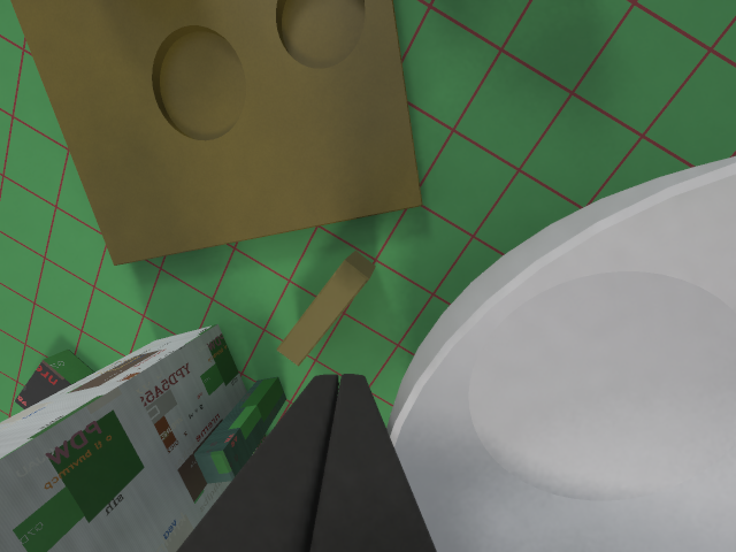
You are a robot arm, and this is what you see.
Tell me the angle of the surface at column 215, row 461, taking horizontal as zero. about 0°
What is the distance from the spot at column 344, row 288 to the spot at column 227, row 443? about 79 millimeters
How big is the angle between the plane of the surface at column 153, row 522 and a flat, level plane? about 90°
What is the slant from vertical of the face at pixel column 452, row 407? about 54°
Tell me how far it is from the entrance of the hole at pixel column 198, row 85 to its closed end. about 4 millimeters
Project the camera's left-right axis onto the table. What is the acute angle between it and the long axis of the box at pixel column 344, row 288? about 52°
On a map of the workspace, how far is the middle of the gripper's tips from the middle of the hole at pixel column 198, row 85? about 125 millimeters
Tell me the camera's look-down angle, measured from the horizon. about 75°
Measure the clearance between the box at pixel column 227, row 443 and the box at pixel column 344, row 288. about 33 millimeters
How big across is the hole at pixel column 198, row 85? about 43 millimeters
